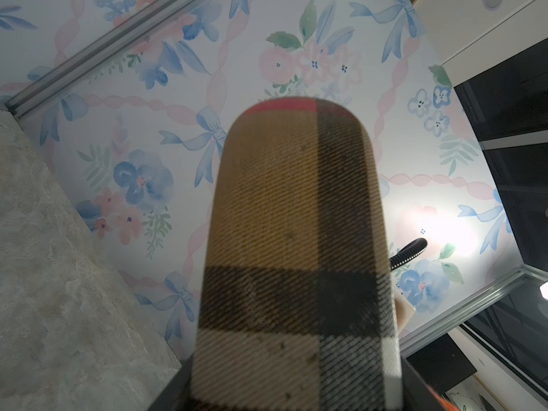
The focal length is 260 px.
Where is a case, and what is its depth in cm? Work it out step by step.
Pixel: (300, 252)
Edges: (205, 267), (389, 267)
Size in pixels = 389 - 205 = 184 px
Real size ≈ 5.6 cm
Distance = focal length * real size / size in pixels = 260 * 5.6 / 184 = 7.9 cm
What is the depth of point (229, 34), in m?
0.636
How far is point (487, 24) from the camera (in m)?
1.367
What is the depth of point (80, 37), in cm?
57.7
